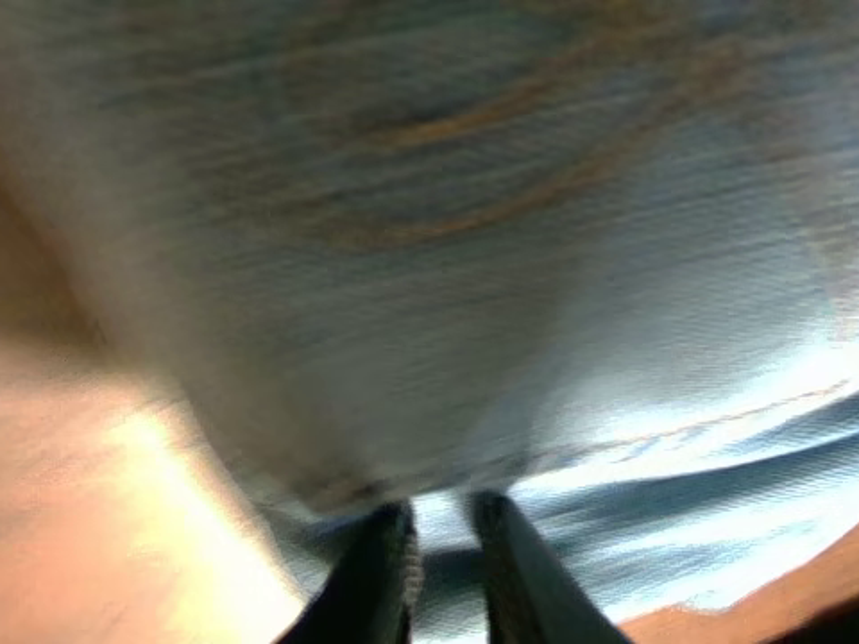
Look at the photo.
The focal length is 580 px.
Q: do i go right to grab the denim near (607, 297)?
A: yes
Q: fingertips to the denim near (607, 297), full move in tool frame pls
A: 28 millimeters to the right / 32 millimeters up / 20 millimeters forward
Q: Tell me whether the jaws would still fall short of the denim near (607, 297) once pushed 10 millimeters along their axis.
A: yes
